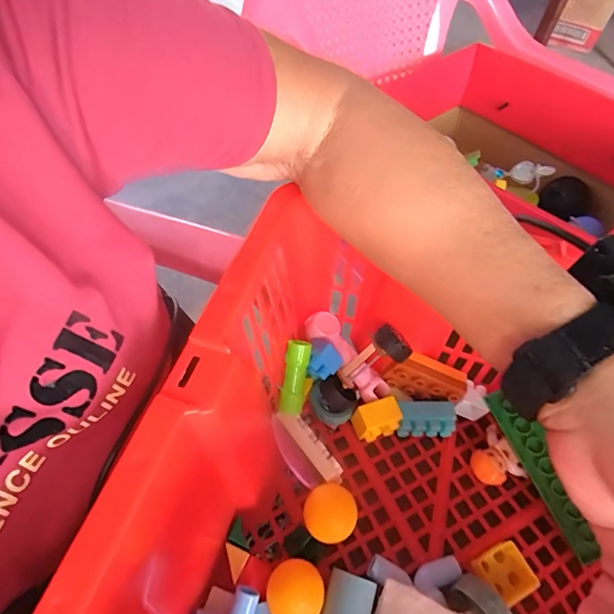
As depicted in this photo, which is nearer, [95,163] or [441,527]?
[95,163]

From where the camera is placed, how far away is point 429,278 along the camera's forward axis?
9.06 inches

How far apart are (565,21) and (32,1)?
2.17 meters

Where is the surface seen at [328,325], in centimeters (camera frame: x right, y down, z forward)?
(1.8, 1.5, 36.6)

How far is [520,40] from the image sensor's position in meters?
0.69

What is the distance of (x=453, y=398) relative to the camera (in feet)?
1.17

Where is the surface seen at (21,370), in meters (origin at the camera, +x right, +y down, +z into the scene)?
(-0.132, 0.029, 0.199)

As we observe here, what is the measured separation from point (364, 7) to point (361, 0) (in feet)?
0.05

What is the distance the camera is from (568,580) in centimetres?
30.2

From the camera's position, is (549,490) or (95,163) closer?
(95,163)

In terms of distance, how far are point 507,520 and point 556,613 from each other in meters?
0.06

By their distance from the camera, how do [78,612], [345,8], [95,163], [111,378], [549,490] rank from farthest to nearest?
[345,8]
[549,490]
[111,378]
[95,163]
[78,612]

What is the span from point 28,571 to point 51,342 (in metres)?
0.11

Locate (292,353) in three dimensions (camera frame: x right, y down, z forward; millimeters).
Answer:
(-11, 36, 333)

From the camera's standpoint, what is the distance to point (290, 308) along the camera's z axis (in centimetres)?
33.2

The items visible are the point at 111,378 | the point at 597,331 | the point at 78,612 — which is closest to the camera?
the point at 78,612

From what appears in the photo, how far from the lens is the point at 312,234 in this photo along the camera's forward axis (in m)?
0.31

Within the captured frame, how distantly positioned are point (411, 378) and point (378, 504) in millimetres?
100

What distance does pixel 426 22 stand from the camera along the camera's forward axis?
2.224ft

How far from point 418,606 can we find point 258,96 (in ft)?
1.02

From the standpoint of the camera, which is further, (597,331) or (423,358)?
(423,358)

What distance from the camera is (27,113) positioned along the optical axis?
0.17 metres

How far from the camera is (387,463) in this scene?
0.35 m
